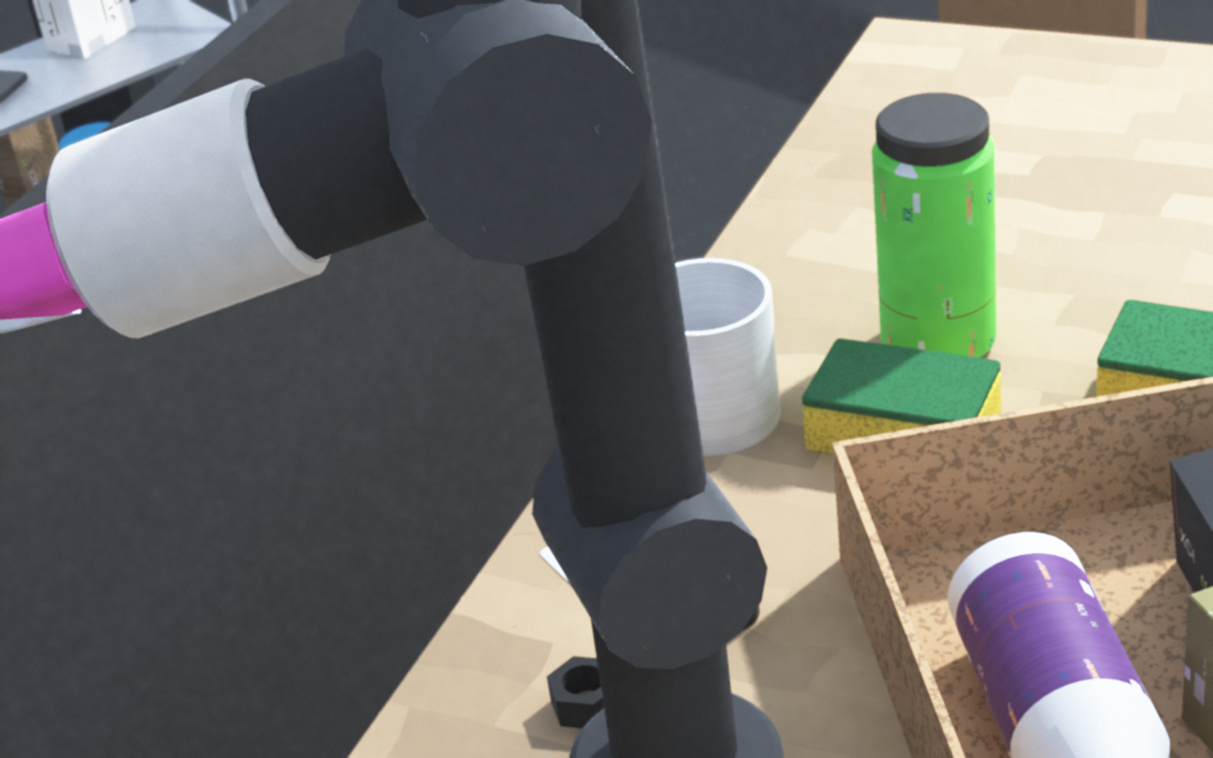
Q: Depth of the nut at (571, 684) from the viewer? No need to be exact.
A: 105 centimeters.
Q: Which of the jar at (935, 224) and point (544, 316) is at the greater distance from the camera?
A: The jar at (935, 224).
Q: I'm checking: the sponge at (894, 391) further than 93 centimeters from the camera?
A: Yes.
